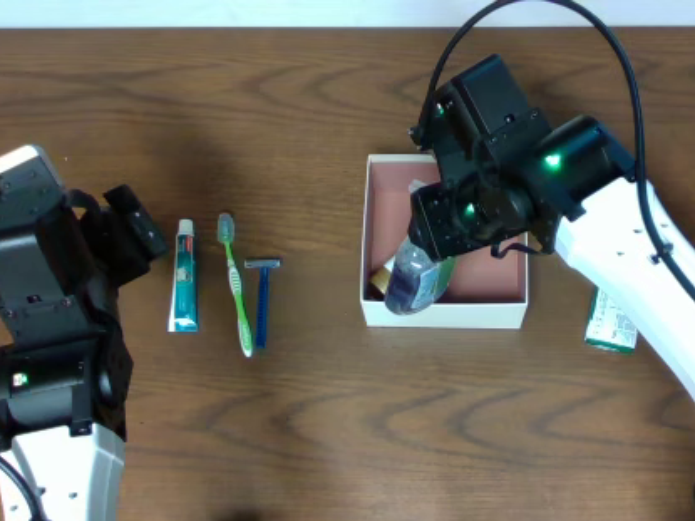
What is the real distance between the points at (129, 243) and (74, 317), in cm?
13.4
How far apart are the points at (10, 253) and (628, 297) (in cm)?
38.9
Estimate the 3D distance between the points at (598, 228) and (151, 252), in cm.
38.8
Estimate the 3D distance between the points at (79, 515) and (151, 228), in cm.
28.0
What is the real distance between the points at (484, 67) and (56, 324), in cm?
34.6
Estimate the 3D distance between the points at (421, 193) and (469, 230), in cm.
5.3
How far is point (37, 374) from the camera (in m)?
0.477
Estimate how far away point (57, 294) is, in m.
0.496
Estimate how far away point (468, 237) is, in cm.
67.0
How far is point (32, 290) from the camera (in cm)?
49.1
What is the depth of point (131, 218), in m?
0.640
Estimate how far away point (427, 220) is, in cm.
65.9
